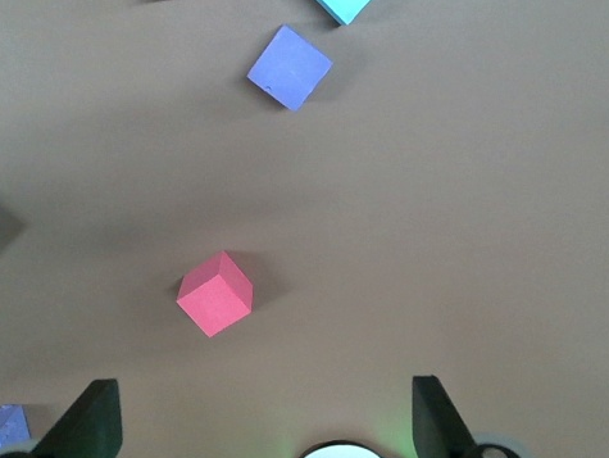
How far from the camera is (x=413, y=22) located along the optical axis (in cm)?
50.1

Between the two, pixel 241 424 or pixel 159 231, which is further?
pixel 241 424

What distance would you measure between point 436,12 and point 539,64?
0.127 m

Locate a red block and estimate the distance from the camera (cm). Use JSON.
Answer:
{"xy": [214, 294], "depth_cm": 54.8}

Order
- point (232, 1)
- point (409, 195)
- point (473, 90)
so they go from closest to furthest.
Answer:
point (232, 1) → point (473, 90) → point (409, 195)

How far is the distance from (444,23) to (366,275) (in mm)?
299

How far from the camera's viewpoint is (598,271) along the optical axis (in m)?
0.624

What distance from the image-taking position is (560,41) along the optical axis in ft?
1.685

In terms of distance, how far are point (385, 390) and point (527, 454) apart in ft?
0.821

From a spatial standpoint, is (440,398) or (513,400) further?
(513,400)

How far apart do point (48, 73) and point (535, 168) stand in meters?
0.546

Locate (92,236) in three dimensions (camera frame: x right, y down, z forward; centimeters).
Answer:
(-24.8, 0.9, 58.0)

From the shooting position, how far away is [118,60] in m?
0.506

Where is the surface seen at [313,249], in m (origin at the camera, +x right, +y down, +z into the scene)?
(0.011, 0.024, 0.597)

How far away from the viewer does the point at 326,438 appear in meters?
0.713

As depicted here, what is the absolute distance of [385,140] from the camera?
1.799 feet

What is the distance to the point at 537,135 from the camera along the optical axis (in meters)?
0.553

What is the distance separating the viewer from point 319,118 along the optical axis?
0.537m
